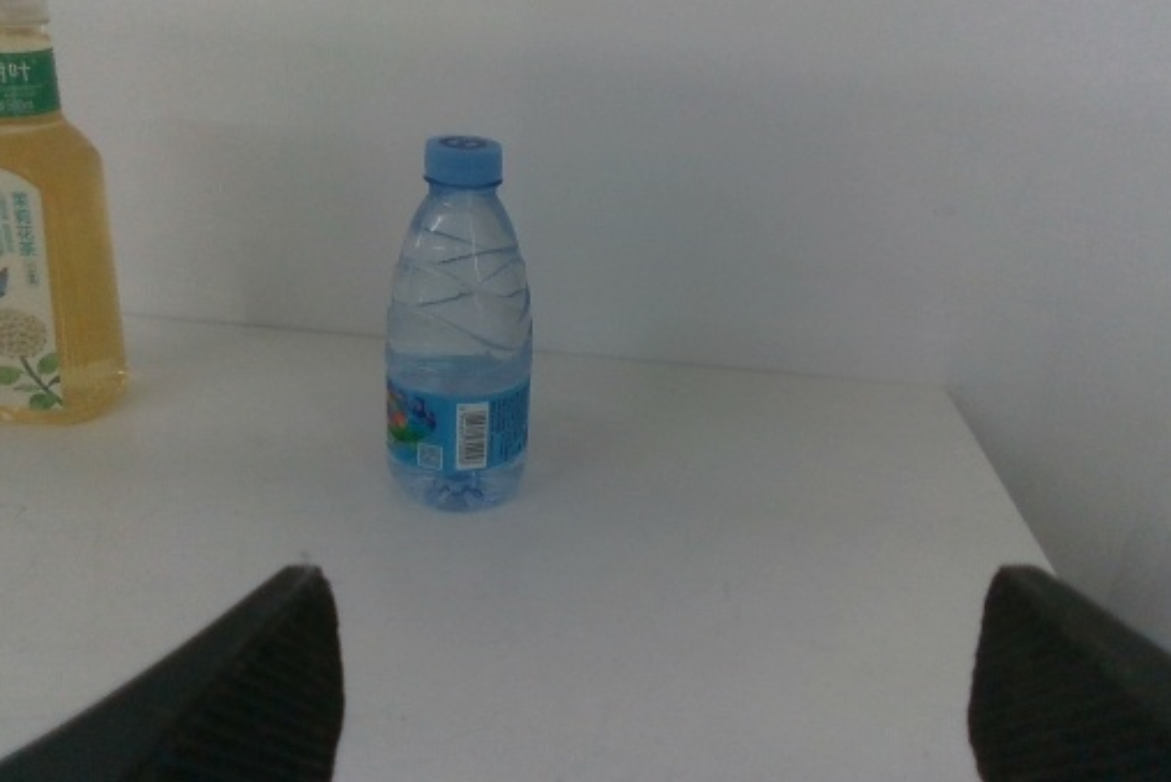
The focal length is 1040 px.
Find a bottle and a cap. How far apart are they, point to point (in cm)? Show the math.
Bottle: pixel (17, 167), depth ≈ 46.1 cm
Cap: pixel (462, 158), depth ≈ 42.3 cm
Offset in the image plane ≈ 20.0 cm
Depth offset = 46.1 − 42.3 = 3.8 cm
Total distance = √(offset in the image plane² + depth offset²) = √(20.0² + 3.8²) = 20.4 cm
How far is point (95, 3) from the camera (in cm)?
57.9
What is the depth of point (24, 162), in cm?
46.3
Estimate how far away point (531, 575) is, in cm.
44.1
